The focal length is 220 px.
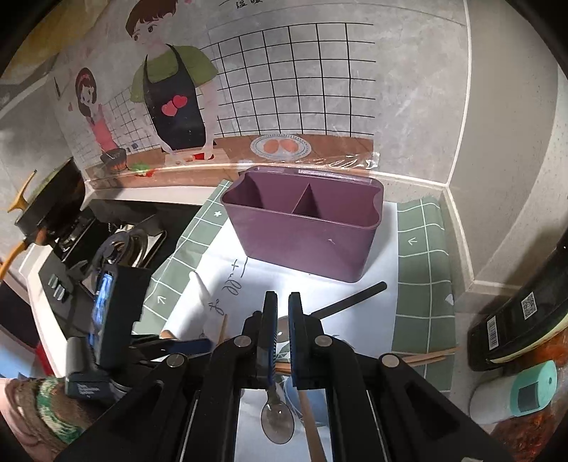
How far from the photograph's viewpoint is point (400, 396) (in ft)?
0.16

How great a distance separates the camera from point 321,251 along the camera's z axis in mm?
251

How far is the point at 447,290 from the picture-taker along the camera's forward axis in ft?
0.72

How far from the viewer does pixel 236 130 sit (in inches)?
14.64

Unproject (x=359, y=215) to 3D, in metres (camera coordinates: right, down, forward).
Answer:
(0.101, -0.034, 0.276)

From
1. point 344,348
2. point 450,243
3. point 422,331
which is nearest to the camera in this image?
point 344,348

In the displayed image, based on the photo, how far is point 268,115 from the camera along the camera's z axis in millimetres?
331

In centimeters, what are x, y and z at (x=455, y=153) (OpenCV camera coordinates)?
(28.0, -14.3, 25.2)

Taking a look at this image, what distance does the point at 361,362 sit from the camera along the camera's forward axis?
69 millimetres

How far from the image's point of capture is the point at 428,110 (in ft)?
0.74

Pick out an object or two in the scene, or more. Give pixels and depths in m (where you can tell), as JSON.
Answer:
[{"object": "metal spoon", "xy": [277, 419], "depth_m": 0.175}, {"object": "pan", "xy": [53, 210]}, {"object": "purple two-compartment utensil holder", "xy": [302, 227], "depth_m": 0.234}, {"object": "teal-capped bottle", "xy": [515, 395]}, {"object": "dark box", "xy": [515, 331]}, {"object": "green grid mat", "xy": [422, 267], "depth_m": 0.260}]

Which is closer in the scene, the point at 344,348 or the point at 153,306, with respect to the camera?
the point at 344,348

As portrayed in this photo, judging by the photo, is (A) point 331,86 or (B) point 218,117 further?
(B) point 218,117

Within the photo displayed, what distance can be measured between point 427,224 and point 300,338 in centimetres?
30.9

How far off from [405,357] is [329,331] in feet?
0.33

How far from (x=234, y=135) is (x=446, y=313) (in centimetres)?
45.3

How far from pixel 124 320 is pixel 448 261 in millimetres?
363

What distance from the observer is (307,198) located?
0.28 m
